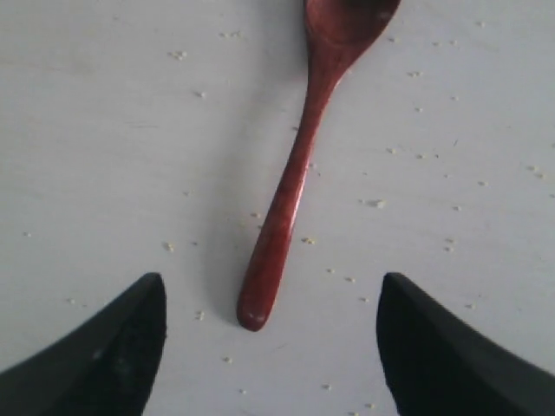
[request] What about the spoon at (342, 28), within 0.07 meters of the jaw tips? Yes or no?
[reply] No.
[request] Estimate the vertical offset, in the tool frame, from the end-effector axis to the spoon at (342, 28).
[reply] 0.073 meters up.
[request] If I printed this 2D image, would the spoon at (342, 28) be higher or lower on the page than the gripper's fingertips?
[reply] Higher.
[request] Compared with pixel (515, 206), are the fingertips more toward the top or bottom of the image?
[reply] Bottom.
